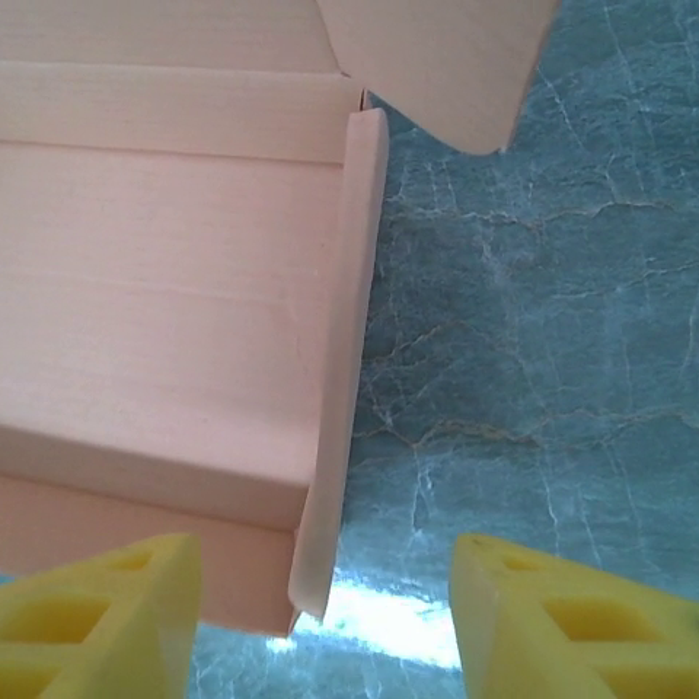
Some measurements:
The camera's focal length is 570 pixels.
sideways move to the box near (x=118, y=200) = Left: 2.3 in
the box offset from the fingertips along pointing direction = 3.7 in
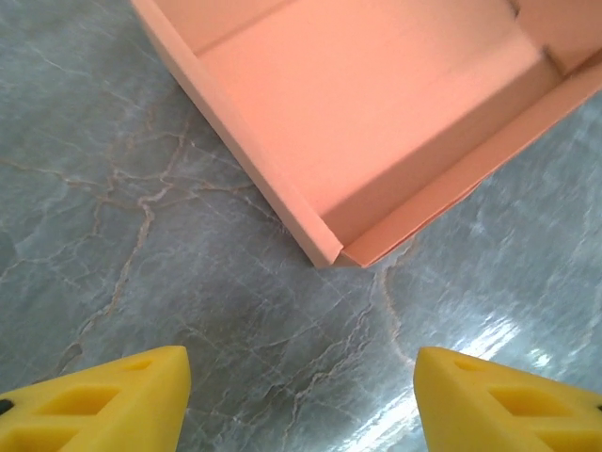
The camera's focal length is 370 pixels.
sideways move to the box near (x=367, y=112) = Right: 1.1 in
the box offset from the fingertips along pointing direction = 3.5 in
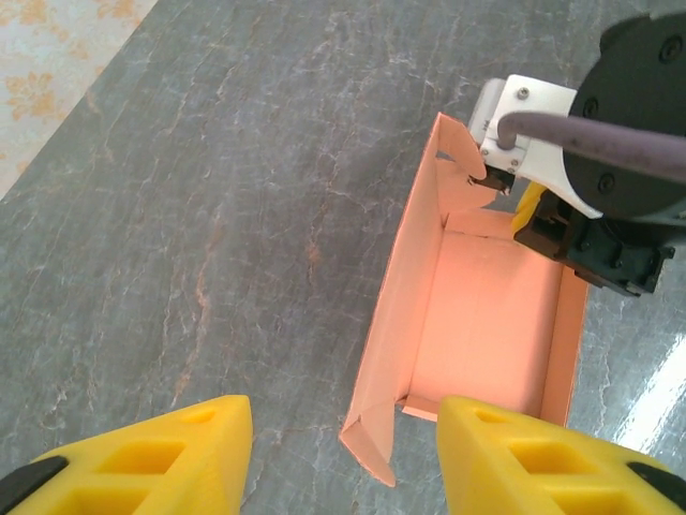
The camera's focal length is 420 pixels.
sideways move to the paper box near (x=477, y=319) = Right: 4.3 in
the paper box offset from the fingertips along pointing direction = 8.6 in
